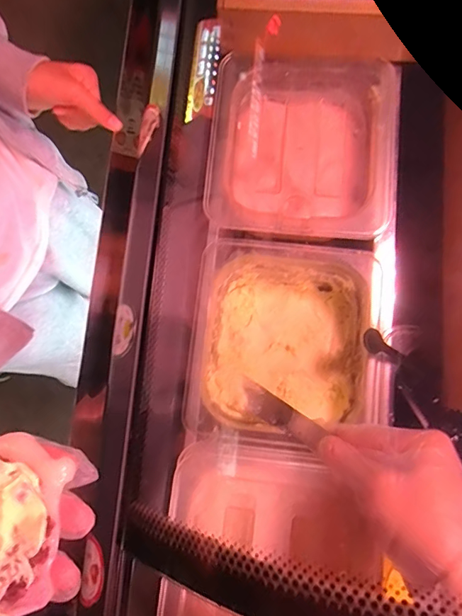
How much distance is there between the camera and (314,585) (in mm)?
229

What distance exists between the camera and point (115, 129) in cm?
45.9

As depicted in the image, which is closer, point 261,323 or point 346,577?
point 346,577

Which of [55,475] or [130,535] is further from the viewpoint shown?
[130,535]

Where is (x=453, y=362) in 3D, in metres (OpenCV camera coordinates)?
(0.172, 0.042, 0.347)

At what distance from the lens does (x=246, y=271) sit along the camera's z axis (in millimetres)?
423

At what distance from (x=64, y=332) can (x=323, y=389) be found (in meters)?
0.384

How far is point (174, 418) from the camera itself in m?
0.373

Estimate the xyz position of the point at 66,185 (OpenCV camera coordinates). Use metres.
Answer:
(-0.208, -0.155, 0.569)

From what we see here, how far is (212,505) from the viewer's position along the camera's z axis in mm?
355

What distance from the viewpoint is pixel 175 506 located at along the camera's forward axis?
0.346 metres

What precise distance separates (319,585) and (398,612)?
38mm

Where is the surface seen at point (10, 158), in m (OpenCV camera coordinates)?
(-0.224, -0.151, 0.455)

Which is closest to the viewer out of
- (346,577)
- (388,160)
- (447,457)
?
(346,577)

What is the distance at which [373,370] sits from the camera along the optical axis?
0.371 meters

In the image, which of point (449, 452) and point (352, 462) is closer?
point (449, 452)

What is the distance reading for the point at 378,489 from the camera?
0.860 ft

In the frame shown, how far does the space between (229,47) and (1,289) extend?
32.9 centimetres

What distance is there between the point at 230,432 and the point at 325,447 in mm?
81

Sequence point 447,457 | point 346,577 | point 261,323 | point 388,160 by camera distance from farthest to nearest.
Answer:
point 261,323 → point 388,160 → point 447,457 → point 346,577

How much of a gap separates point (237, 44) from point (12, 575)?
43.4 cm

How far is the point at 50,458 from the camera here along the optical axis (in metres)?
0.283

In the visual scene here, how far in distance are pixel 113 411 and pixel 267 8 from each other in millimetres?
354
